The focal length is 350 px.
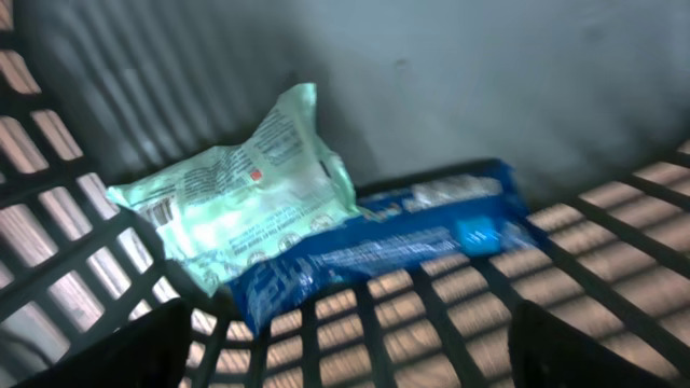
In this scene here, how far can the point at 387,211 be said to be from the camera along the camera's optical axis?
0.20m

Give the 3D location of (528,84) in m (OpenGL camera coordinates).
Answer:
(0.108, 0.065, -0.205)

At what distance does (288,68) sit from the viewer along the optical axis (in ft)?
0.64

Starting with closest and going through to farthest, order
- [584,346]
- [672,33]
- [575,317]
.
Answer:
1. [584,346]
2. [575,317]
3. [672,33]

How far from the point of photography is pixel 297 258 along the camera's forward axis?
195 mm

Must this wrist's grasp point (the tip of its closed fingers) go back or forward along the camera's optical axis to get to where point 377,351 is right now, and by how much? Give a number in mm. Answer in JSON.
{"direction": "forward", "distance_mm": 75}

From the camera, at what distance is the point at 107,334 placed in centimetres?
16.3

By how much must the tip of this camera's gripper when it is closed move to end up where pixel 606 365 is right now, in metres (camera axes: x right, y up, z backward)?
(0.047, 0.004, 0.034)

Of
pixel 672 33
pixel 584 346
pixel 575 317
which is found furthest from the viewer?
pixel 672 33

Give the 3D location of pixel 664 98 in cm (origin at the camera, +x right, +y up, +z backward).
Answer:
(19.4, 5.9, -21.1)

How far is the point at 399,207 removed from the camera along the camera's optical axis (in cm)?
19.5

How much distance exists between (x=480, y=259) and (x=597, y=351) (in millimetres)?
132

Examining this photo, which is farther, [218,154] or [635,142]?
[635,142]

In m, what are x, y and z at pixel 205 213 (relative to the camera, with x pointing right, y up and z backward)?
(-0.071, -0.009, -0.177)

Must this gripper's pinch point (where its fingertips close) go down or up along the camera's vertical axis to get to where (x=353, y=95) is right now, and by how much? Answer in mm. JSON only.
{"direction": "up", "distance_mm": 91}

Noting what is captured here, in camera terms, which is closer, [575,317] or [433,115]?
[575,317]

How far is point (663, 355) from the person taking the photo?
0.410ft

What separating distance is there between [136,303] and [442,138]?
19.4 cm

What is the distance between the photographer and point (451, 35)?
0.20 meters

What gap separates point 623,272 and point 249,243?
0.18 m

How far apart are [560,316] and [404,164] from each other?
0.363ft

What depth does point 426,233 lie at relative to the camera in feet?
0.62

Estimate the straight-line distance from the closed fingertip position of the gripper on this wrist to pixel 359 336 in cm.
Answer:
9.6

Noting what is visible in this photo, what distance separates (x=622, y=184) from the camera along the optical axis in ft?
0.68

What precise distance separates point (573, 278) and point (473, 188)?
0.212 feet

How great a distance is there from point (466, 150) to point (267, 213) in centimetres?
12.4

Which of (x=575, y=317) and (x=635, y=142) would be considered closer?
(x=575, y=317)
